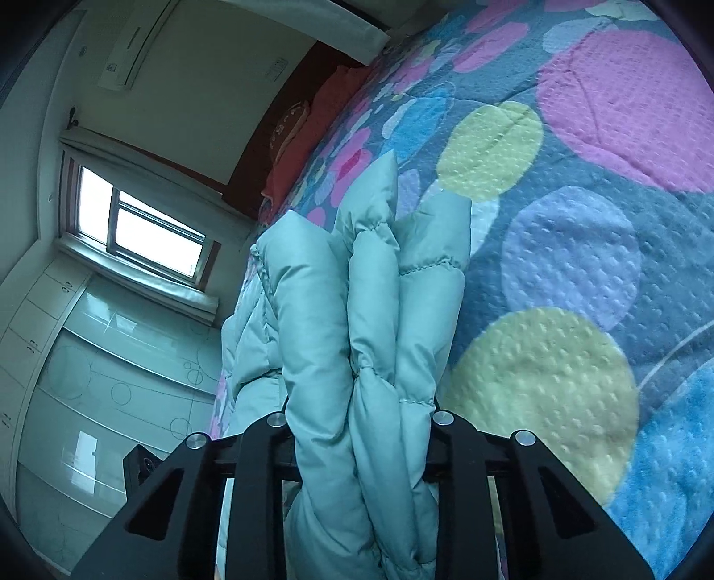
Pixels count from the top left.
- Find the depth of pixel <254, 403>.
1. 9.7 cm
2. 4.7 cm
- 1. 9.7 cm
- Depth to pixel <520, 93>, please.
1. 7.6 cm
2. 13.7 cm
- 2. 13.7 cm
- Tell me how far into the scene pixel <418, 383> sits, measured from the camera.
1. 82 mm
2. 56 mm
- 1. 82 mm
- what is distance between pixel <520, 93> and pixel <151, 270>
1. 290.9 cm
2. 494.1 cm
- 1. 290.9 cm
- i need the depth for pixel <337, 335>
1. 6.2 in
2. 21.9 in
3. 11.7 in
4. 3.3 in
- 4. 3.3 in
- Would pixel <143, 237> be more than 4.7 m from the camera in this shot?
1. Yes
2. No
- 2. No
